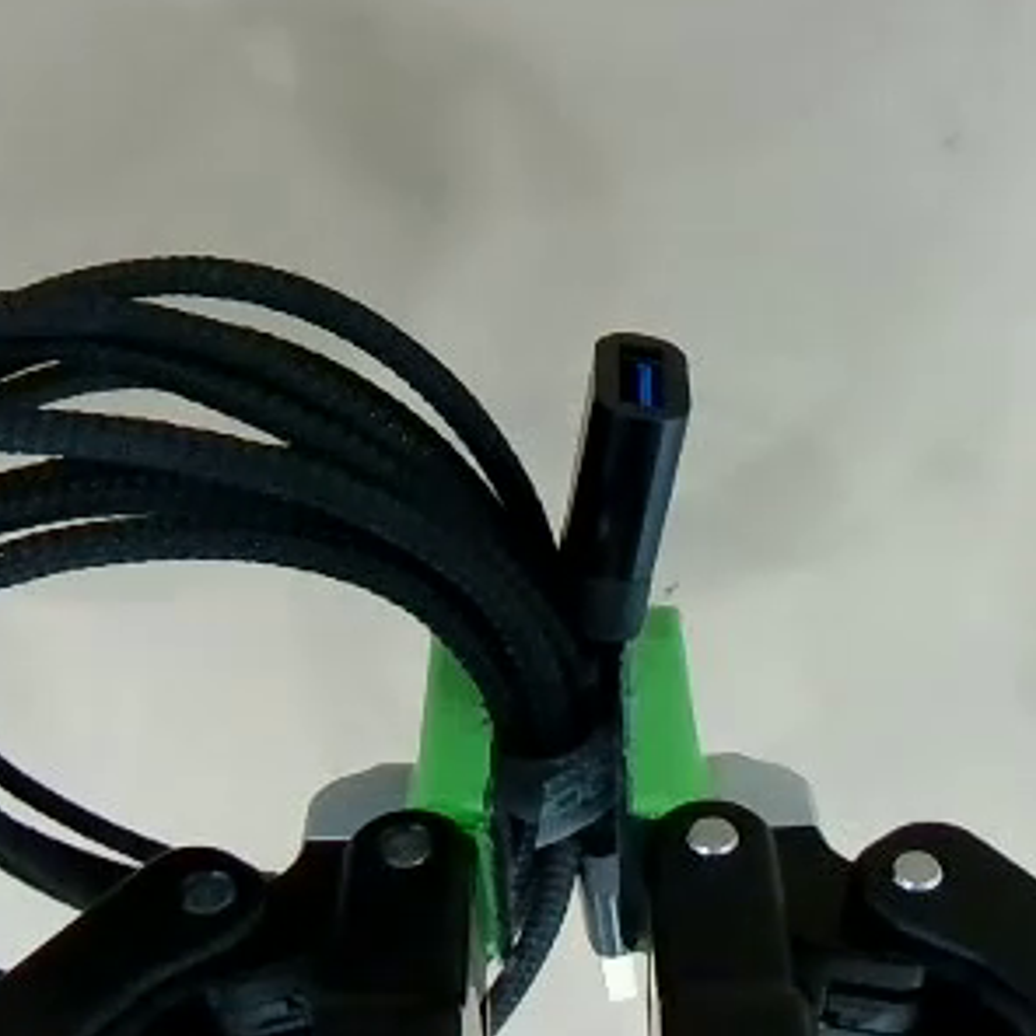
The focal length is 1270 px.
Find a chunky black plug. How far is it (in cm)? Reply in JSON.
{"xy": [628, 449], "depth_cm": 12.5}
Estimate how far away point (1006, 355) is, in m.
0.236
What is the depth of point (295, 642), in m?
0.258
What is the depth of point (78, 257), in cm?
22.0
